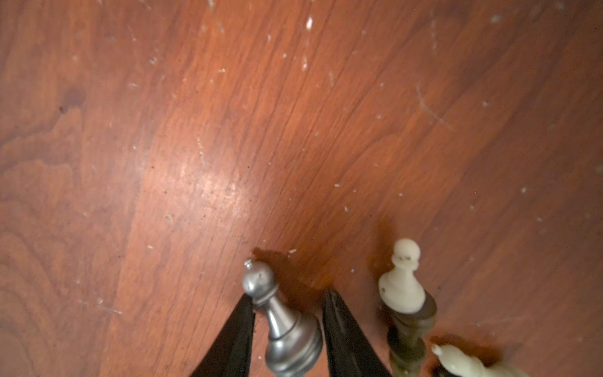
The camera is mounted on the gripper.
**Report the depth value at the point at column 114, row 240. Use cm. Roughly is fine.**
Its depth is about 9 centimeters.

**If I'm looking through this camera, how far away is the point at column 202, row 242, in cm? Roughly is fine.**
Around 9 centimeters.

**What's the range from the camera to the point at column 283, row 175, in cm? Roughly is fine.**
8 centimeters, roughly.

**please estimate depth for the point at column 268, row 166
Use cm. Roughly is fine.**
About 8 centimeters from the camera.

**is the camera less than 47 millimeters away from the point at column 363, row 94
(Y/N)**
N

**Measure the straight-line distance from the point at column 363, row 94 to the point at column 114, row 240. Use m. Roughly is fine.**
My estimate is 0.12 meters.

